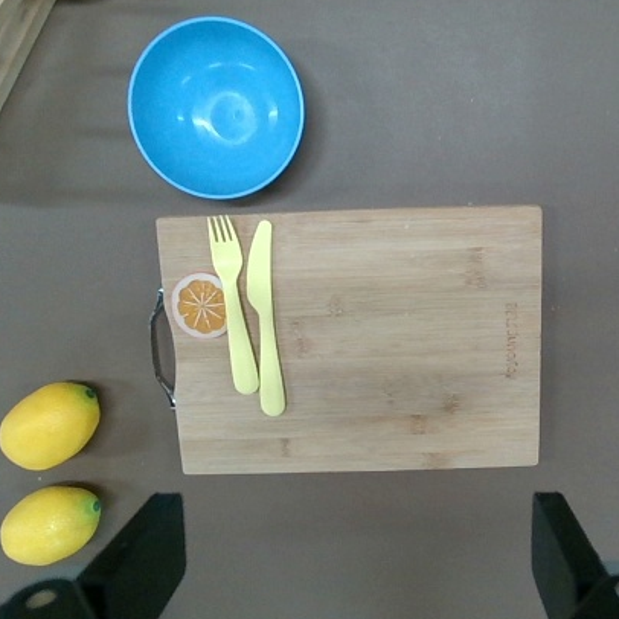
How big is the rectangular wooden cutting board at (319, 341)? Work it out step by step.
Actual size ~ 32.3 cm
Edges: (174, 345), (539, 336)
Size in pixels = sqrt((539 - 174)**2 + (345 - 336)**2) = 365 px
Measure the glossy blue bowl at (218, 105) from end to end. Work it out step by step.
Actual size ~ 13.5 cm
Edges: (150, 43), (281, 173)
Size in pixels = sqrt((281 - 150)**2 + (173 - 43)**2) = 185 px
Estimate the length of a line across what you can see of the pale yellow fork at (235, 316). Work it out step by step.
Actual size ~ 15.6 cm
Edges: (220, 217), (247, 393)
Size in pixels = sqrt((247 - 220)**2 + (393 - 217)**2) = 178 px
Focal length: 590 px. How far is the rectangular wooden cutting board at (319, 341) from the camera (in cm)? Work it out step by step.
Distance from the camera = focal length * actual size / size in pixels = 590 * 32.3 / 365 = 52.2 cm
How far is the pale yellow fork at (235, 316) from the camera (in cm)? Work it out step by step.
Distance from the camera = focal length * actual size / size in pixels = 590 * 15.6 / 178 = 51.7 cm
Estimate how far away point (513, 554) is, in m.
0.57
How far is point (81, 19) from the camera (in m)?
0.49
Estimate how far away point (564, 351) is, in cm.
53.5
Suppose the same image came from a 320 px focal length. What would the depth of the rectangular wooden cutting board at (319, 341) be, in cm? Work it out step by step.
Distance from the camera = focal length * actual size / size in pixels = 320 * 32.3 / 365 = 28.3 cm
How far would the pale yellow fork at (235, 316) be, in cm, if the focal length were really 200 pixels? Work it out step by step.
Distance from the camera = focal length * actual size / size in pixels = 200 * 15.6 / 178 = 17.5 cm
